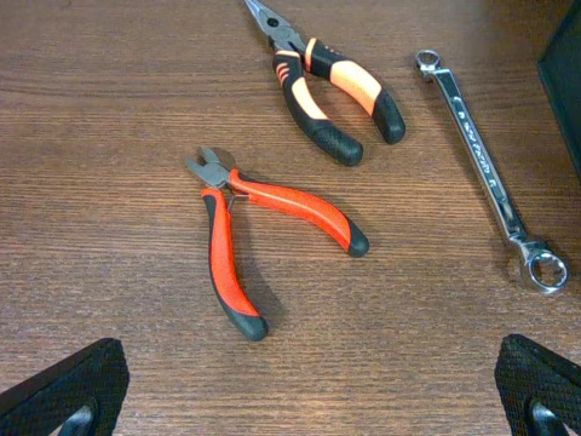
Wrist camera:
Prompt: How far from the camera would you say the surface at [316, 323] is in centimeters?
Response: about 18.2 centimetres

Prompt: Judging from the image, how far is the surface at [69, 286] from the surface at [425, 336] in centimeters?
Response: about 17.4 centimetres

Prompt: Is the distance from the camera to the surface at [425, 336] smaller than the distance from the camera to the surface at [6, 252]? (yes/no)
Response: yes

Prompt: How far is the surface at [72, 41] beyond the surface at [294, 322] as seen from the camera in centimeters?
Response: about 10.2 centimetres

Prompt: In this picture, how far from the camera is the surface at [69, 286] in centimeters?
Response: about 20.0 centimetres

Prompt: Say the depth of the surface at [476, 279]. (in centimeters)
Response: about 18.7 centimetres

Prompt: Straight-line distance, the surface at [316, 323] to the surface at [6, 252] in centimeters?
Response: about 16.4 centimetres

